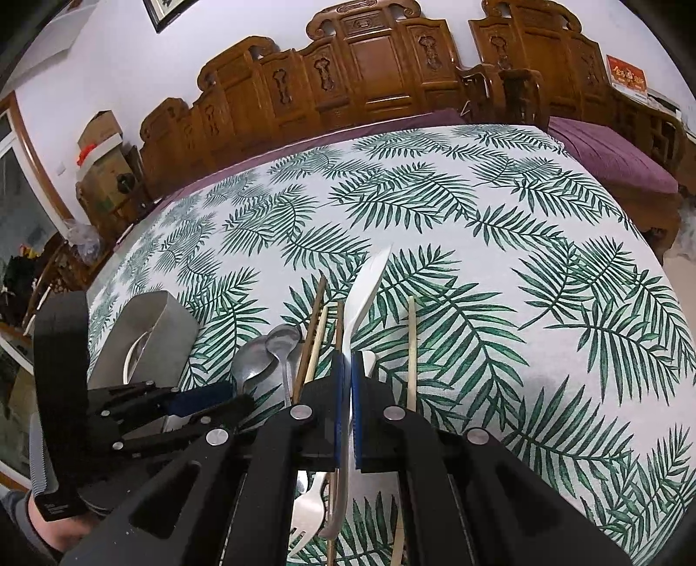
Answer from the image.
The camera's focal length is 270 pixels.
The spot at pixel (x=306, y=194) closer than the spot at pixel (x=261, y=180)?
(A) No (B) Yes
-> (B) Yes
The spot at pixel (x=486, y=320) closer than the spot at pixel (x=416, y=298)?
(A) No (B) Yes
-> (B) Yes
The spot at pixel (x=342, y=85) closer than the spot at pixel (x=406, y=138)?
(A) Yes (B) No
-> (B) No
Say the depth of the spot at pixel (x=162, y=270).
(A) 21.5 cm (B) 11.2 cm (C) 5.8 cm (D) 41.2 cm
-> (D) 41.2 cm
Checking: how far is the spot at pixel (x=406, y=138) from the spot at pixel (x=261, y=180)?
(A) 71.8 cm (B) 31.9 cm (C) 47.9 cm (D) 107.7 cm
-> (B) 31.9 cm
What's the spatial distance between the spot at pixel (x=486, y=320) and the spot at pixel (x=342, y=85)?
(A) 24.7 cm (B) 42.1 cm (C) 71.6 cm (D) 121.9 cm
-> (D) 121.9 cm
